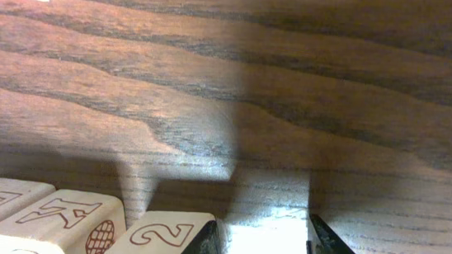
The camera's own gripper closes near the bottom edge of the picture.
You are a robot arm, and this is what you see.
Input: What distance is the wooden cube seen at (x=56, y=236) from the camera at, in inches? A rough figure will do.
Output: approximately 3 inches
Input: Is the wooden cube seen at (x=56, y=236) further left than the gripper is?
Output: yes
